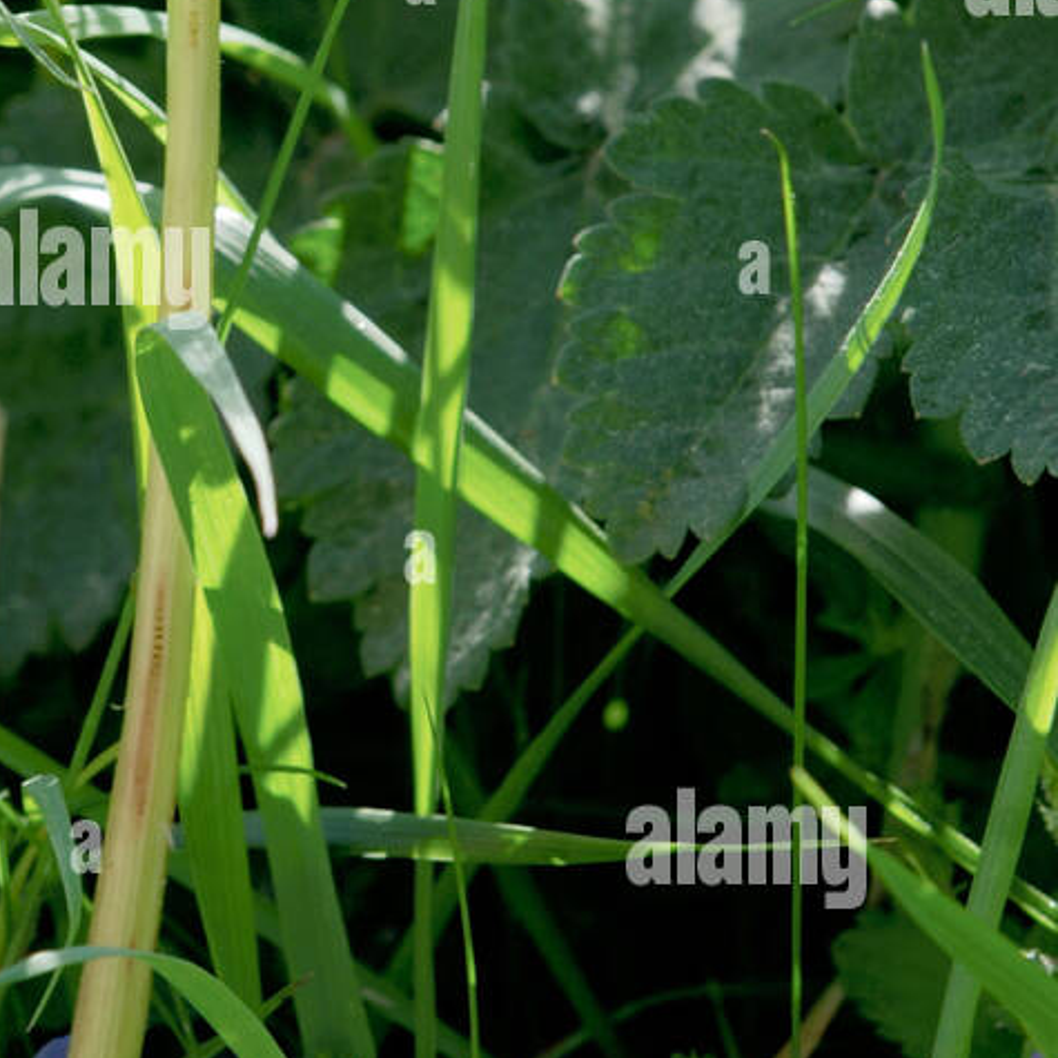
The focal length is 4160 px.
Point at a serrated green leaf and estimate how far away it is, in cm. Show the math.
Position in the image: (707, 308)
Edges: (613, 542), (794, 90)
Span in the image = √((794 - 613)² + (542 - 90)²) = 487 px
Physical span ≈ 4.2 cm
Distance = focal length × physical span / span in the image = 4160 × 4.2 / 487 = 35.9 cm
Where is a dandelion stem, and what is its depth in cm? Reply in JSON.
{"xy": [145, 651], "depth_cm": 32.4}
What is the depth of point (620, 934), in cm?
40.1
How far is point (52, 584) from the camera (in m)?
0.41
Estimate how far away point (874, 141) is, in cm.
37.6
